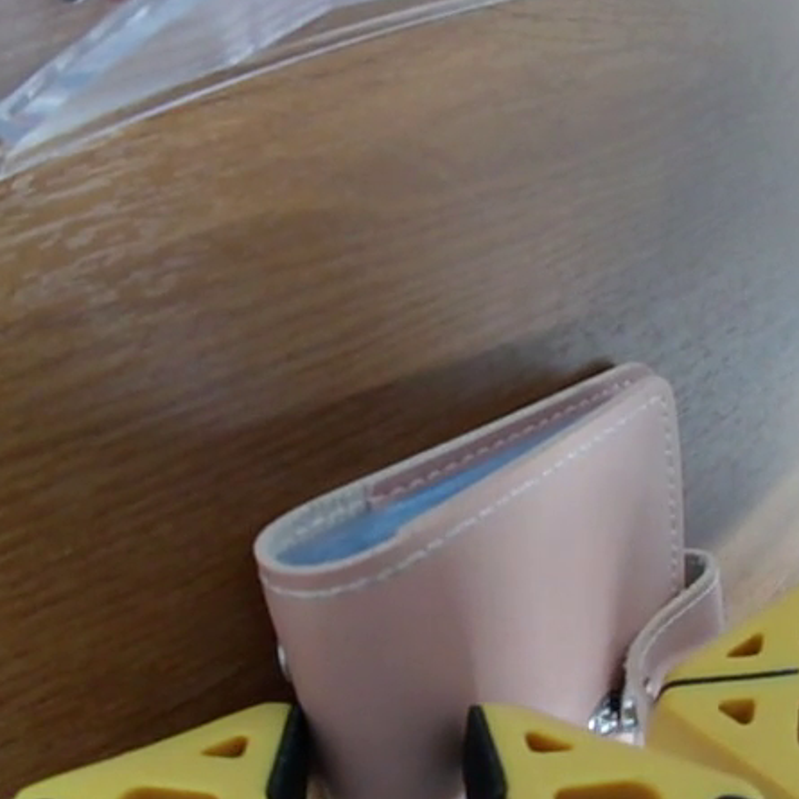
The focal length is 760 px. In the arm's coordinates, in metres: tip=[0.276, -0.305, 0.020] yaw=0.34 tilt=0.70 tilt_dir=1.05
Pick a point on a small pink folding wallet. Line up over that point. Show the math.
Small pink folding wallet: pixel (512, 564)
Spot straight below the gripper: (417, 718)
Error right in the image ≈ 0.011 m
Error up in the image ≈ 0.022 m
Image right, in the arm's axes = (cos(yaw), sin(yaw)) = (cos(0.34), sin(0.34)) = (0.943, 0.333)
Image up, in the arm's axes = (-sin(yaw), cos(yaw)) = (-0.333, 0.943)
Move = error right · image right + error up · image up = 0.011 · (0.943, 0.333) + 0.022 · (-0.333, 0.943) = (0.003, 0.024) m
New position = tip + move = (0.276, -0.305) + (0.003, 0.024) = (0.279, -0.281) m
Distance to move = √(0.003² + 0.024²) = 0.024 m
Lined up before the move (within 0.02 m)? 0.024 ≥ 0.02, so no
